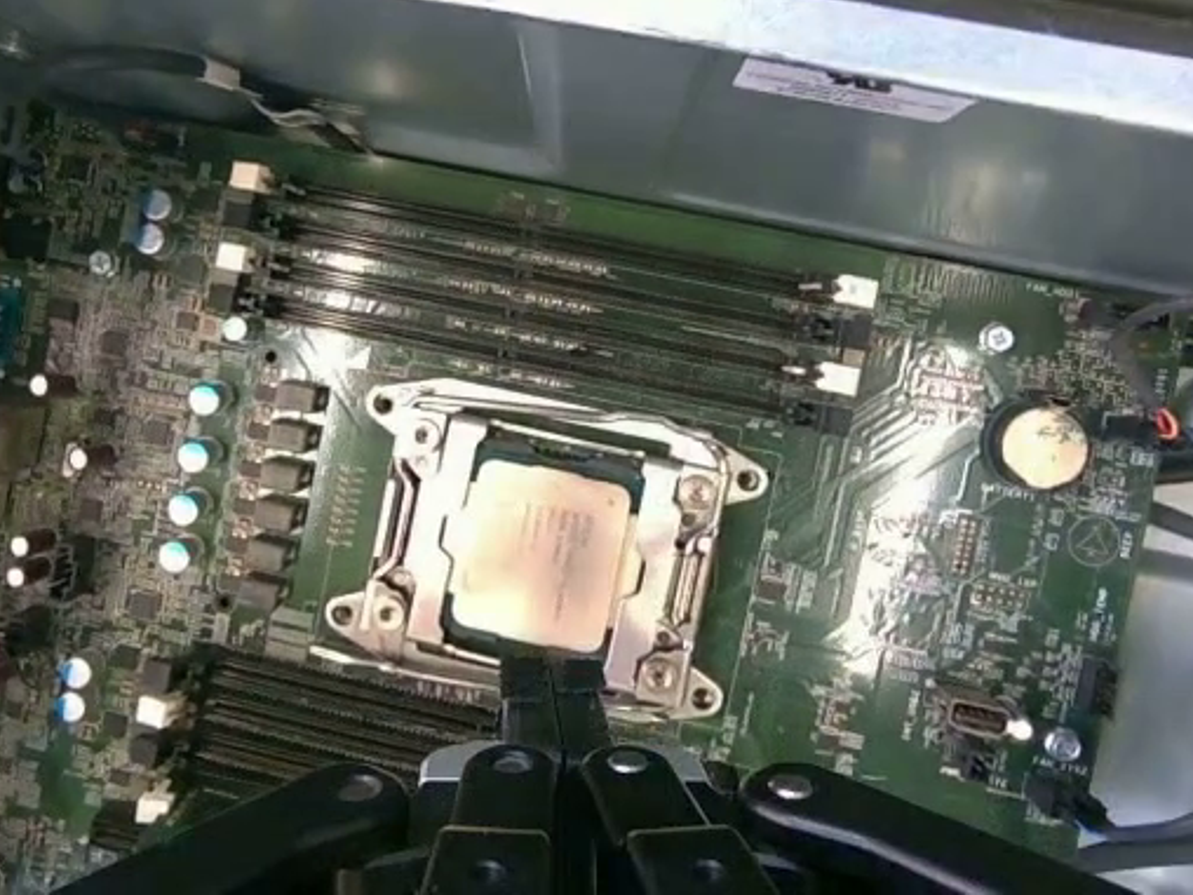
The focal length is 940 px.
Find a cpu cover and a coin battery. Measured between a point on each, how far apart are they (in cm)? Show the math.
Cpu cover: at (421, 525), depth ≈ 23.5 cm
Coin battery: at (1036, 445), depth ≈ 22.1 cm
Gap across the image ≈ 15.0 cm
Depth gap = 23.5 − 22.1 = 1.4 cm
Straight-line distance = √(gap across the image² + depth gap²) = √(15.0² + 1.4²) = 15.1 cm
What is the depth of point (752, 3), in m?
0.087
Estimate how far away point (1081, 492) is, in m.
0.226
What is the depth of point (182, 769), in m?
0.239
